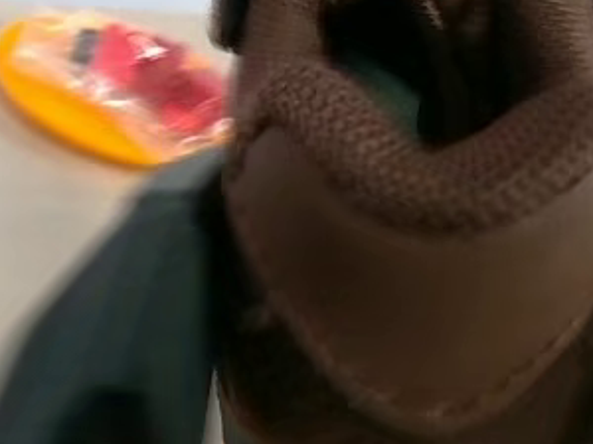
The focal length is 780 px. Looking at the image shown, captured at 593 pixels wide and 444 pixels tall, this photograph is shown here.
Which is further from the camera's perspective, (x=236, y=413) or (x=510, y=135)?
(x=236, y=413)

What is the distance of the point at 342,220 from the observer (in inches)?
2.58

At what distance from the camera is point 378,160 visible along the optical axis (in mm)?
64

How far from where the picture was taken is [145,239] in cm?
7.9

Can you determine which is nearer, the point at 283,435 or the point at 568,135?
the point at 568,135

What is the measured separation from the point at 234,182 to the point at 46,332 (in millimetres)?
22

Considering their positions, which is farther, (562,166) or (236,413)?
(236,413)

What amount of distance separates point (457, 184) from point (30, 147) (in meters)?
0.46

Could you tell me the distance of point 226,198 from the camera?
0.08 meters

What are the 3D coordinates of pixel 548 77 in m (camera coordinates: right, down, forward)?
(0.023, -0.013, 0.070)

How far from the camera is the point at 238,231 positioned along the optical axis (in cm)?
7.9

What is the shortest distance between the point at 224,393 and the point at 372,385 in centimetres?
2.0

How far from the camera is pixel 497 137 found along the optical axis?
0.214 feet

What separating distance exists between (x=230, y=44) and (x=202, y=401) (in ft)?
0.12

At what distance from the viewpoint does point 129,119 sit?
513mm

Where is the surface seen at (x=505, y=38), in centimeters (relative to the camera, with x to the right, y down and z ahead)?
(2.1, -1.8, 7.5)

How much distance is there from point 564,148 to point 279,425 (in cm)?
4.3

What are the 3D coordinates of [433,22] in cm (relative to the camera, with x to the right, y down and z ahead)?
(1.4, -2.1, 7.9)

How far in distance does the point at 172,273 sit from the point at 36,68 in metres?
0.47

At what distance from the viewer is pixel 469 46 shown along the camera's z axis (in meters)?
0.08

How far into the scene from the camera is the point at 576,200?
0.212 feet
